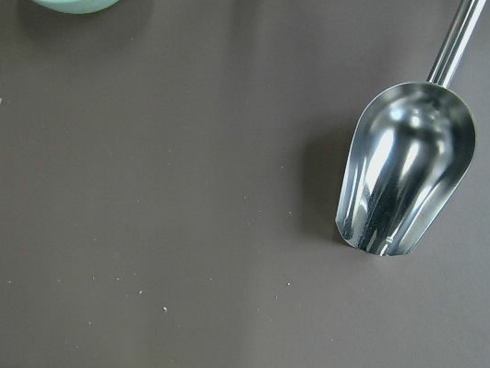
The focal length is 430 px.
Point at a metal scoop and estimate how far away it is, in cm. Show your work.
Location: (413, 141)
Edges: (378, 96), (474, 144)
Size in the image = sqrt((474 - 378)^2 + (144 - 96)^2) = 107 px
Actual size ≈ 8.6 cm
Distance = focal length * actual size / size in the image = 430 * 8.6 / 107 = 34.6 cm
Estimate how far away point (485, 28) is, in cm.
39.1
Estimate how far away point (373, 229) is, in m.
0.368
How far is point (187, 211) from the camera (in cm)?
39.0
